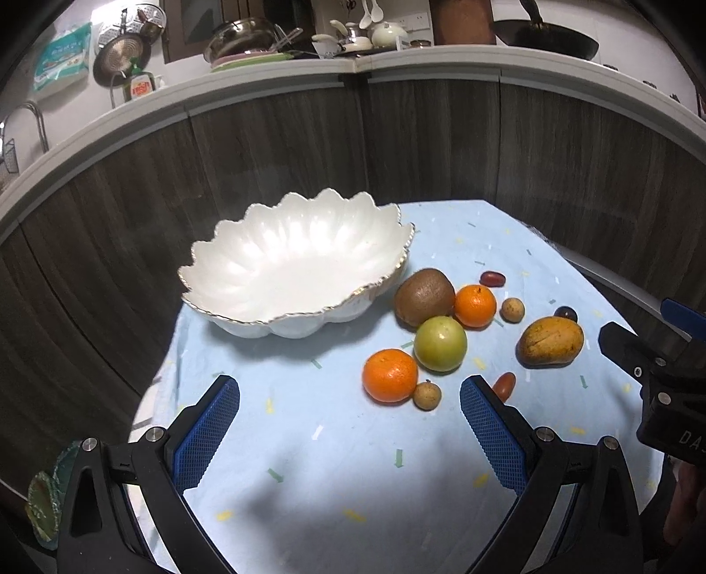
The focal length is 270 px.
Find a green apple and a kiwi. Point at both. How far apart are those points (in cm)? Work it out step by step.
Green apple: at (440, 341), depth ≈ 21.2 cm
Kiwi: at (427, 296), depth ≈ 24.8 cm
Difference across the image ≈ 3.8 cm
Depth difference = 24.8 - 21.2 = 3.6 cm
Straight-line distance = √(difference across the image² + depth difference²) = √(3.8² + 3.6²) = 5.2 cm
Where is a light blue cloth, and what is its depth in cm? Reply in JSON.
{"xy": [344, 511], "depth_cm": 14.8}
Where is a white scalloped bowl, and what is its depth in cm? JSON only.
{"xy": [302, 264], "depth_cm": 37.8}
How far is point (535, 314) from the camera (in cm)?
25.8
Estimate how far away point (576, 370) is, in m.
0.194
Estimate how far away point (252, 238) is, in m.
0.394
